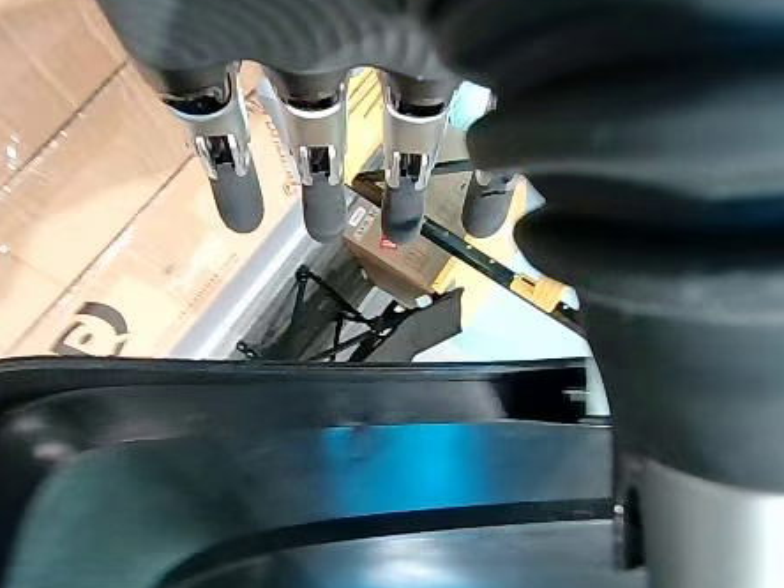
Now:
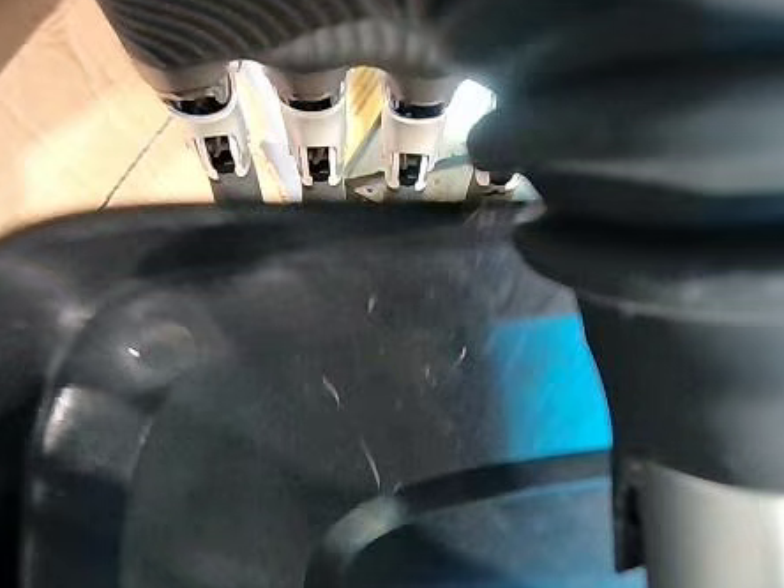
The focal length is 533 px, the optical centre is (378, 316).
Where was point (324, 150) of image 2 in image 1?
on the gripper
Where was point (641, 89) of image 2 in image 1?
on the gripper
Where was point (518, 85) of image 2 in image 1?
on the gripper
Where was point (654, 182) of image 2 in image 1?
on the gripper
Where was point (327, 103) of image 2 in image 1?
on the gripper
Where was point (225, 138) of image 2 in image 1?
on the gripper
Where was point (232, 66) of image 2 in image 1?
on the gripper
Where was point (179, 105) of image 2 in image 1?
on the gripper
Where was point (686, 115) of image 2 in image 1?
on the gripper
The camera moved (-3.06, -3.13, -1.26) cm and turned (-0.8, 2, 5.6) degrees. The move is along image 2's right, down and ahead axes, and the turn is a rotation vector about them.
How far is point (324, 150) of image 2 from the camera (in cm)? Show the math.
In image 1: it moves with the camera, so can't triangulate
Depth ≈ 14.0 cm
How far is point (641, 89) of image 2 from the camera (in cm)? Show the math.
In image 1: it moves with the camera, so can't triangulate
Depth ≈ 5.6 cm
